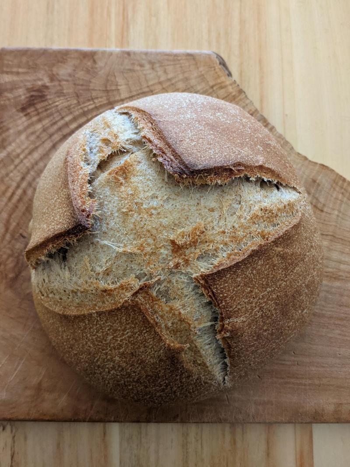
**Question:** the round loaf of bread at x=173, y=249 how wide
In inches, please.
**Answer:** 8.1 inches

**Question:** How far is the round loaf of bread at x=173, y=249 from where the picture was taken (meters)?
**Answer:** 0.397 meters

